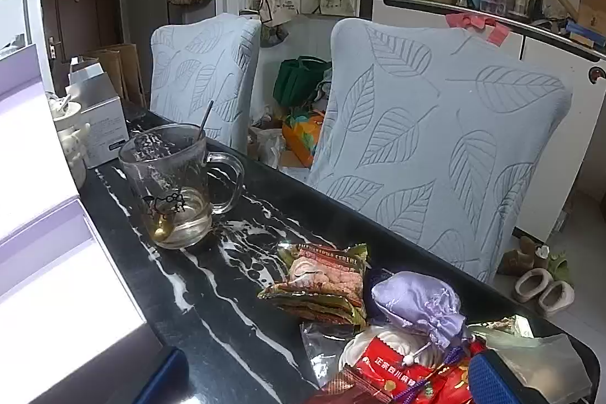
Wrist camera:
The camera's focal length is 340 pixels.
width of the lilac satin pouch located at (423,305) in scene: 4 cm.
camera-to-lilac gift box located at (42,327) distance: 24 cm.
